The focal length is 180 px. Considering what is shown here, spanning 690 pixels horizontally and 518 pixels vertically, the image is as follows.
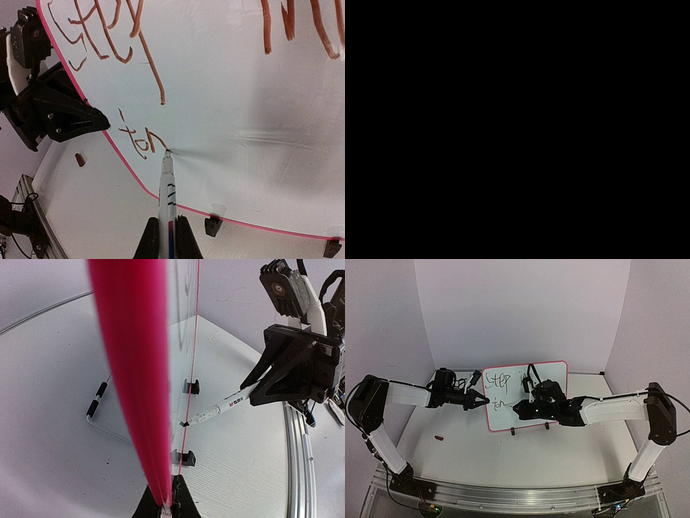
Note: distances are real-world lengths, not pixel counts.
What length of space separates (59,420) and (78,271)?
475 millimetres

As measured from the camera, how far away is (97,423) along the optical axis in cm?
25.6

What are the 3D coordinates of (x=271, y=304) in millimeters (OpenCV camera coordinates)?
(398, -307, 579)

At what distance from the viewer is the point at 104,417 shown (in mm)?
267

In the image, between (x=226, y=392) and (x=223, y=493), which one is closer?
(x=223, y=493)

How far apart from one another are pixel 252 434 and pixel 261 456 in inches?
2.03

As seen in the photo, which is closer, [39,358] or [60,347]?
[39,358]

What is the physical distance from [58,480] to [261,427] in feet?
1.32

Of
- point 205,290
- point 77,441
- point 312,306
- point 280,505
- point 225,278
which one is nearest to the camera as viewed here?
point 312,306

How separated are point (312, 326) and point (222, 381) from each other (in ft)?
0.97

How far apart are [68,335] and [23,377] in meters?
0.14

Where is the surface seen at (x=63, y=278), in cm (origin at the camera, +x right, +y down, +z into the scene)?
(-30.5, -31.2, 41.7)

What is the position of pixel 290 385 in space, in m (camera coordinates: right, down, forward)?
(0.131, 0.000, 0.166)

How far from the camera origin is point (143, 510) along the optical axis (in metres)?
0.06

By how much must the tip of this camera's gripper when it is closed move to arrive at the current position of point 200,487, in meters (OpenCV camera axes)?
(0.049, 0.101, 0.147)

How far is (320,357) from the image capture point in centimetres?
13.9

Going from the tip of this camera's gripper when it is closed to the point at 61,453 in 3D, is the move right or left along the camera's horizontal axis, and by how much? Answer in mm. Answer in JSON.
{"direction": "left", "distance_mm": 142}

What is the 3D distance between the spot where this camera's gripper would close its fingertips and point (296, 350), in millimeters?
155

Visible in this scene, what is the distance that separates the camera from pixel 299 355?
13.9cm

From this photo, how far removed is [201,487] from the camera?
242mm

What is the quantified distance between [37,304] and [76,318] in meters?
0.14

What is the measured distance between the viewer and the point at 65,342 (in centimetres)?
33.9

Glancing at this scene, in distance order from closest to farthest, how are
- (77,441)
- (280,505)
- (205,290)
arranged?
1. (77,441)
2. (280,505)
3. (205,290)

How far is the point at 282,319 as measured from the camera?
23.38 inches

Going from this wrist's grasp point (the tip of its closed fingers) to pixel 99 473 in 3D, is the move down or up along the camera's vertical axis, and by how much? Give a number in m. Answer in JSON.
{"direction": "down", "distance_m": 0.063}

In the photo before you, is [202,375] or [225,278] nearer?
[202,375]

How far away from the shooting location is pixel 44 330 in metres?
0.34
